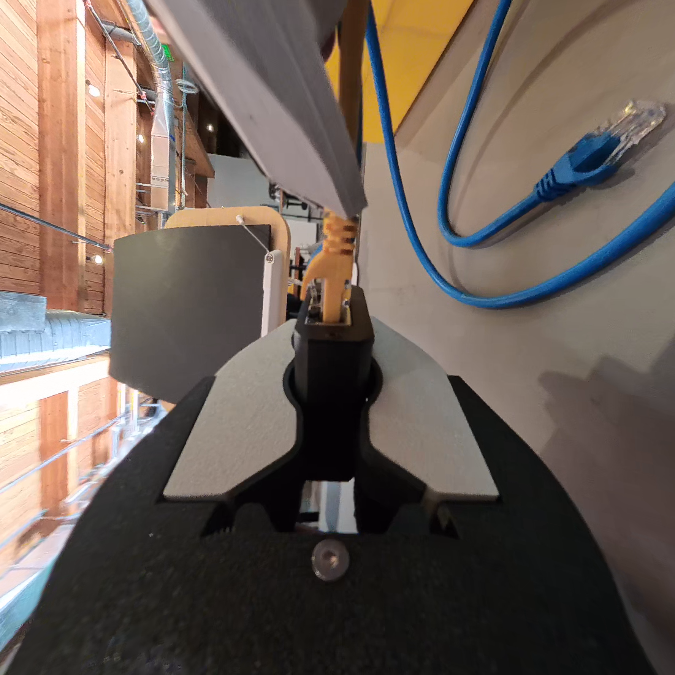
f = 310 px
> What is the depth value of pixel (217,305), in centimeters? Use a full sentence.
Seen from the camera, pixel (217,305) lies at a depth of 46.4 centimeters.
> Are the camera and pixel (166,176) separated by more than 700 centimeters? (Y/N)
N.
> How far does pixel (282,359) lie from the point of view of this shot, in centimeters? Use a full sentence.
From the lens, pixel (282,359) is about 10.1 centimeters away.
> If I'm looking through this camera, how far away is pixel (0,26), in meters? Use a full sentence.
Relative to the camera, pixel (0,26) sits at a depth of 2.895 meters.
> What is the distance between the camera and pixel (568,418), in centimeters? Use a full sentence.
Pixel (568,418) lies at roughly 12.0 centimeters from the camera.
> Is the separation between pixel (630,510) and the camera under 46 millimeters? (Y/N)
N.
